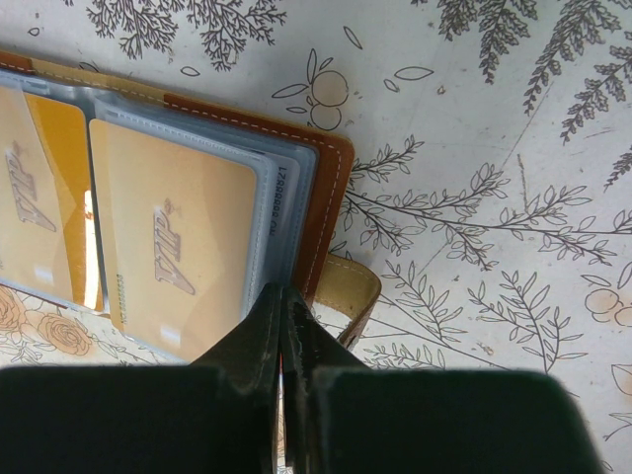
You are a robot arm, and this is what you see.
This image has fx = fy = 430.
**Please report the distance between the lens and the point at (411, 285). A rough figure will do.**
15 centimeters, roughly.

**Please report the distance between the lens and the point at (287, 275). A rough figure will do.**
14 centimeters, roughly.

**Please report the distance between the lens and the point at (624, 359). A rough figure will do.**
15 centimeters, roughly.

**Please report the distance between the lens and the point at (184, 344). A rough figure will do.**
15 centimeters, roughly.

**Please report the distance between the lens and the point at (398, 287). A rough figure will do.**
15 centimeters, roughly.

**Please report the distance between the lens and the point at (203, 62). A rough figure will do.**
12 centimeters, roughly.

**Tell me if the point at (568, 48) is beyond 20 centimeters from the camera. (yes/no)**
no

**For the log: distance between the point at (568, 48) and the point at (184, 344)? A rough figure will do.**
roughly 14 centimeters

